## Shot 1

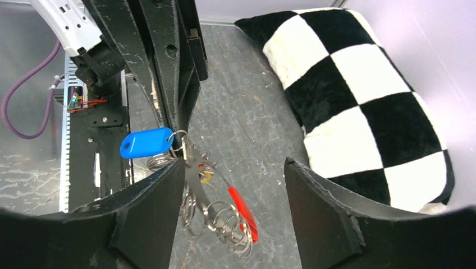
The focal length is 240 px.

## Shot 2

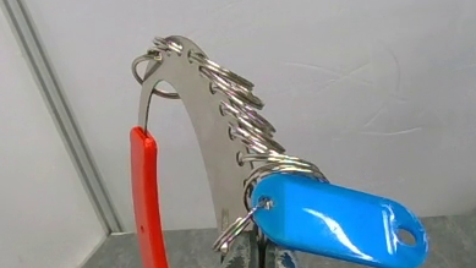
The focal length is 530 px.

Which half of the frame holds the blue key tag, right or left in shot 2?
right

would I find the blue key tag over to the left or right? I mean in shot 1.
left

